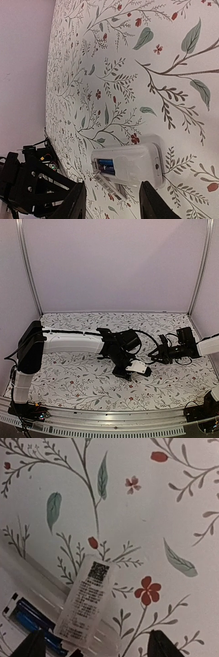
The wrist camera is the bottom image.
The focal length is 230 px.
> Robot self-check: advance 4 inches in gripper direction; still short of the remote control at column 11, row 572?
Nope.
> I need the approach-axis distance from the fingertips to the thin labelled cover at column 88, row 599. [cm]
4.1 centimeters.
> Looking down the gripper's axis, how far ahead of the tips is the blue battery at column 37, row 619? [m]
Something like 0.035 meters.
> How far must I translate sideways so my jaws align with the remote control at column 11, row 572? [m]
0.056 meters to the left to line up with the remote control at column 11, row 572.
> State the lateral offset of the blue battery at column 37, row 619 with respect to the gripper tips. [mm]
I'd say 39 millimeters to the left.
